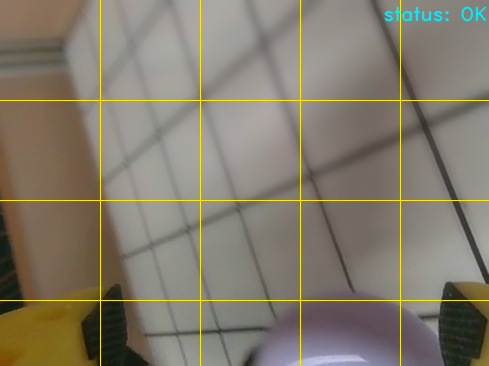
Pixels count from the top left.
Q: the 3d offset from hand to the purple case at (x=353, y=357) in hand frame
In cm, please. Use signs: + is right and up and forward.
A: +1.7, -2.5, +1.1
